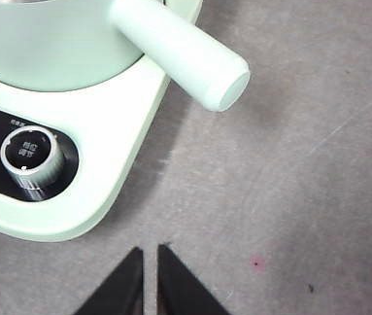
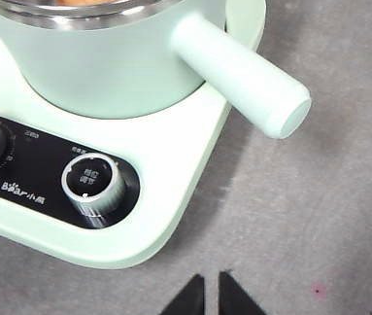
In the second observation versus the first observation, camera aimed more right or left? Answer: Left
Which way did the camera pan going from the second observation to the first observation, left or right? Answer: Right
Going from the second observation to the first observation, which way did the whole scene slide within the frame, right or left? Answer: Left
